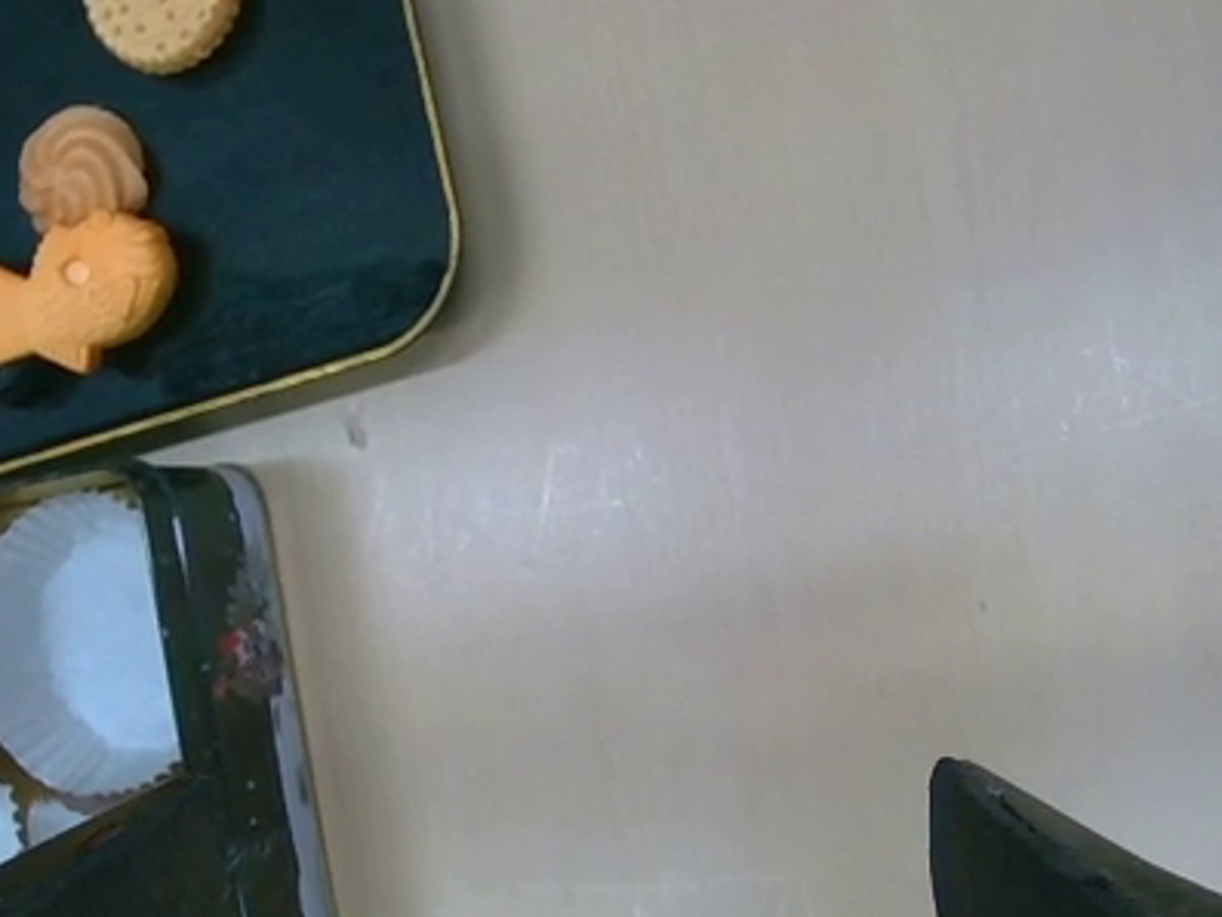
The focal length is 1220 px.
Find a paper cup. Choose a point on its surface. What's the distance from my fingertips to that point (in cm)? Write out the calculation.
Where the fingertips would meet: at (572, 797), depth: about 14.9 cm
Paper cup: at (72, 653), depth: about 38.0 cm
Ahead = object depth - fingertip depth = 38.0 - 14.9 = 23.1 cm
Right of the fingertips: about -16.5 cm
Down from the fingertips: about -1.5 cm
Distance = sqrt(ahead^2 + right^2 + down^2) = sqrt(23.1^2 + (-16.5)^2 + (-1.5)^2) = 28.4 cm
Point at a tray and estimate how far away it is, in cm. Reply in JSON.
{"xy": [306, 201], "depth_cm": 34.8}
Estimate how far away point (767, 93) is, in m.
0.31
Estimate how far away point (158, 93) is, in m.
0.36
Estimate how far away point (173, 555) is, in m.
0.32
